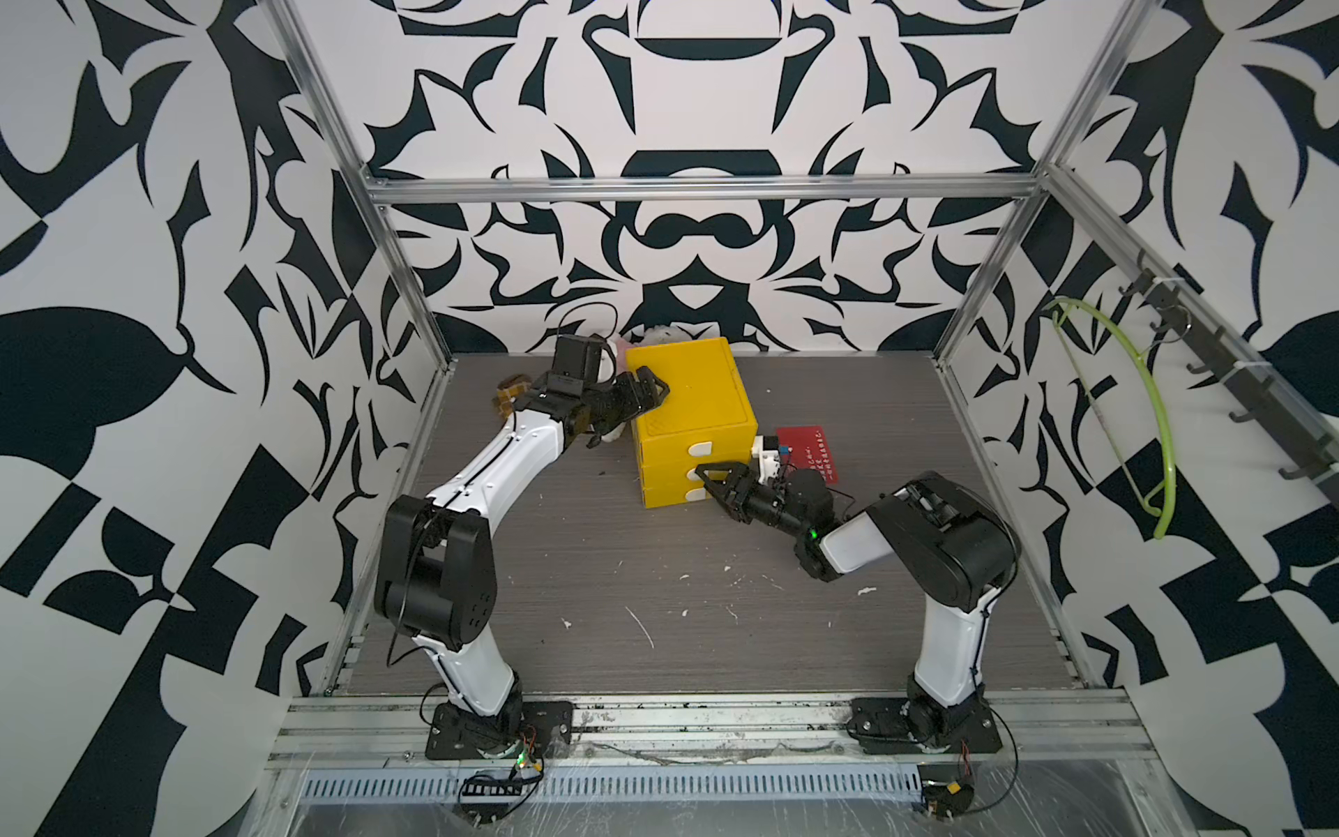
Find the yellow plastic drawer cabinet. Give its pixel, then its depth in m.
(705, 416), 0.842 m
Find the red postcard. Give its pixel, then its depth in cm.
(808, 448), 106.3 cm
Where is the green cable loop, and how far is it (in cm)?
(1166, 510), 67.4 cm
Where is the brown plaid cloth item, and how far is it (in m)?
(503, 399), 1.126 m
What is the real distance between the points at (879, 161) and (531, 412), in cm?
75.2
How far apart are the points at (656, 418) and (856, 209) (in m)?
0.57
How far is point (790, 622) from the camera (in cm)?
85.6
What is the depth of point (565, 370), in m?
0.71
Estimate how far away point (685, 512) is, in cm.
96.8
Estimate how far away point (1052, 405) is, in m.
0.95
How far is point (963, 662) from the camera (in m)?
0.60
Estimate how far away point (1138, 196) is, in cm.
75.9
